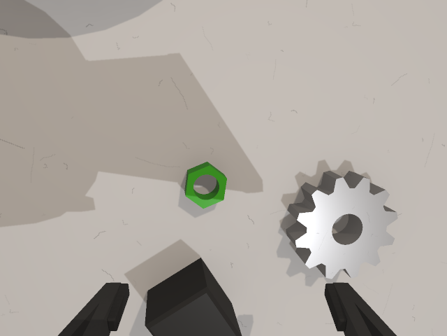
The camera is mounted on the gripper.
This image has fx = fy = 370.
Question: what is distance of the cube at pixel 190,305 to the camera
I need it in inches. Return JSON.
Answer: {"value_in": 5.6}

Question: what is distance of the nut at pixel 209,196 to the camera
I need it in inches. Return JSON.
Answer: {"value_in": 6.2}

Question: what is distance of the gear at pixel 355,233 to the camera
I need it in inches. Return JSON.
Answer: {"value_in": 6.6}

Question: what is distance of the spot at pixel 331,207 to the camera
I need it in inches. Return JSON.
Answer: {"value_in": 6.2}

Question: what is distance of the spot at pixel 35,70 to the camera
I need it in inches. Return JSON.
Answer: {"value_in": 5.6}

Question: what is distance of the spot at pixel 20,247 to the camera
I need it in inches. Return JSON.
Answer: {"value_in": 6.1}

